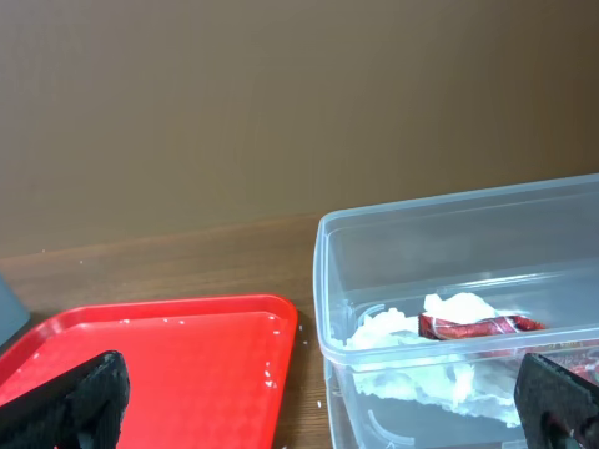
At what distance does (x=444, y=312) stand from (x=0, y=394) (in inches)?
16.19

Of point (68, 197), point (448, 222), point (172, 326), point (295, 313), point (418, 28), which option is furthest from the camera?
point (68, 197)

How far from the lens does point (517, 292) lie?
372 mm

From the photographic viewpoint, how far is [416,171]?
585 mm

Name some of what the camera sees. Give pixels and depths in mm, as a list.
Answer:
- tub [338, 237]: 368 mm

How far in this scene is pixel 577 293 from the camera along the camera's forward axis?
0.355m

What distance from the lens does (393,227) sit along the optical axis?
368 mm

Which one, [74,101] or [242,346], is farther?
[74,101]

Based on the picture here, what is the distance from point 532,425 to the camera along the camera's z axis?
0.280 feet

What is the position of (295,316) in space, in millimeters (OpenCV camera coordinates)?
(-4, 87, 388)

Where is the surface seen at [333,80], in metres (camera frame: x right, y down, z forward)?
(0.046, -0.192, 0.537)

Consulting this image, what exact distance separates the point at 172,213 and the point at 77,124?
0.183 m

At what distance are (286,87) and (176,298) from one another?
1.005 feet

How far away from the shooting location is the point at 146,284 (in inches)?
20.87

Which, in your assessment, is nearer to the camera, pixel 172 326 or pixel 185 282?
pixel 172 326

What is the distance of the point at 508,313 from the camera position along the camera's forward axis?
33.9 centimetres

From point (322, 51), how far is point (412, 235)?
11.32 inches

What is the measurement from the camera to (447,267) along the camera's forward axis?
389mm
